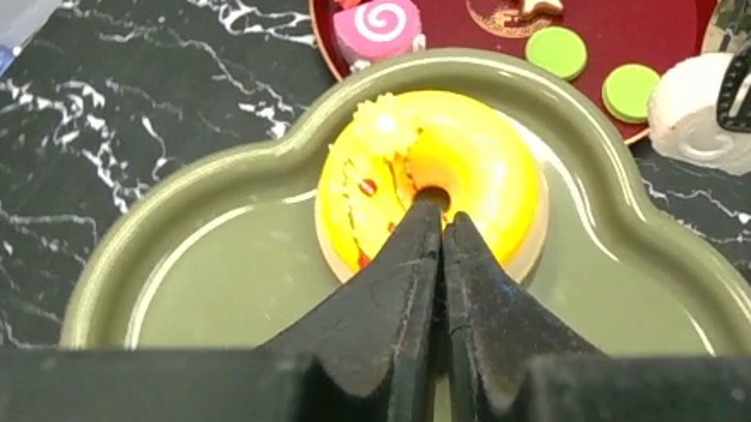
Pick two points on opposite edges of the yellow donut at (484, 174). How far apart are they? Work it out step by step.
Real size ≈ 6.4 cm
Edge pixels: (318, 189), (542, 171)
Size in the image = √((542 − 318)² + (189 − 171)²) = 225 px
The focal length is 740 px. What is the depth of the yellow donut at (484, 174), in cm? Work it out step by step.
Depth = focal length × real size ÷ size in the image = 740 × 6.4 ÷ 225 = 21.0 cm
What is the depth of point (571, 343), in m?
0.083
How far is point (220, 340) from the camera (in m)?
0.217
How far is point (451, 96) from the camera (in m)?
0.225
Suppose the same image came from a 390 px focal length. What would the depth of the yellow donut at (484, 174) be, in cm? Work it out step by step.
Depth = focal length × real size ÷ size in the image = 390 × 6.4 ÷ 225 = 11.1 cm
